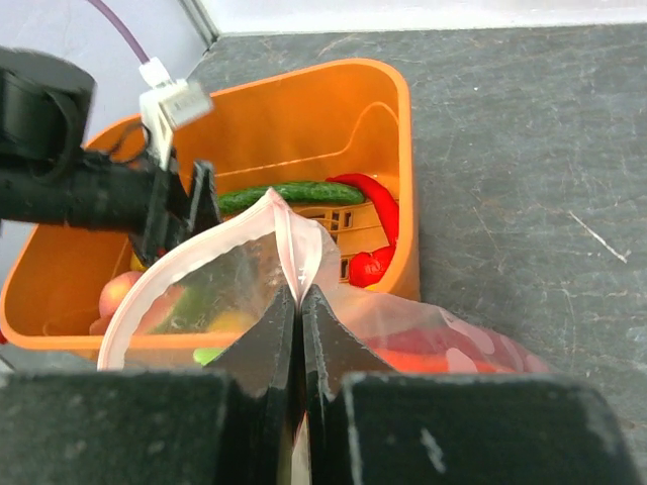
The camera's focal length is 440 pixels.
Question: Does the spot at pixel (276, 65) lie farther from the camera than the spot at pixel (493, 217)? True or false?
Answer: true

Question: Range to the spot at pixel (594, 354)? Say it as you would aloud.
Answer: three hundred sixty-two millimetres

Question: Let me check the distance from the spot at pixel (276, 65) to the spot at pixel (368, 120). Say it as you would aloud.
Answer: three hundred eighty-four millimetres

